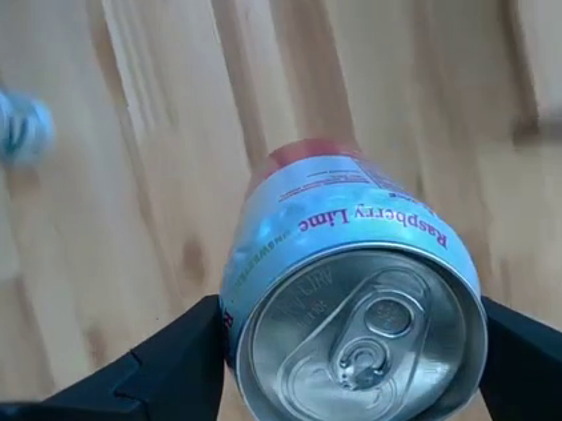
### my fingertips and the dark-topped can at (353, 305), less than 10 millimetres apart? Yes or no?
no

